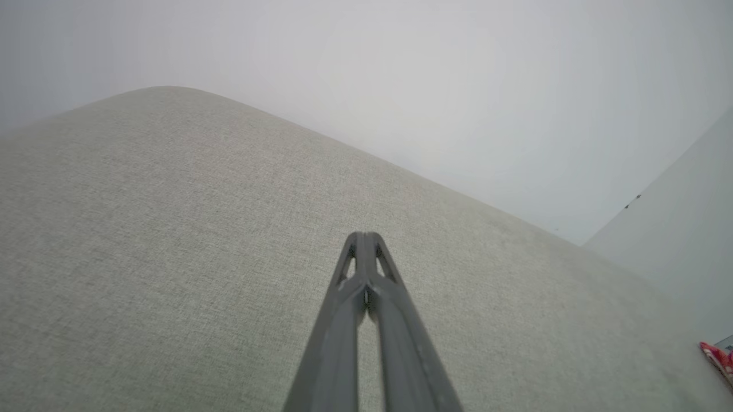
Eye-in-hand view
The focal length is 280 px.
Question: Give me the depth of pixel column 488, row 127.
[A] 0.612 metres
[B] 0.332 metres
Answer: [A] 0.612 metres

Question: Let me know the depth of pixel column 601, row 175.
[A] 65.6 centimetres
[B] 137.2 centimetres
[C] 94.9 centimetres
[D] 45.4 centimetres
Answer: [A] 65.6 centimetres

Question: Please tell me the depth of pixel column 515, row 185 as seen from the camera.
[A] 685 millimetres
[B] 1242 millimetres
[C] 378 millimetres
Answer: [A] 685 millimetres

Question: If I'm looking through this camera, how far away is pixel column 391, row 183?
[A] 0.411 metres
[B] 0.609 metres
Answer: [A] 0.411 metres

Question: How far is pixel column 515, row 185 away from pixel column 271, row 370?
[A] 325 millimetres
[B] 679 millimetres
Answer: [B] 679 millimetres

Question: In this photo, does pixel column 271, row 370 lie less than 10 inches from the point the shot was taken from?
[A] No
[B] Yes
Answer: [B] Yes

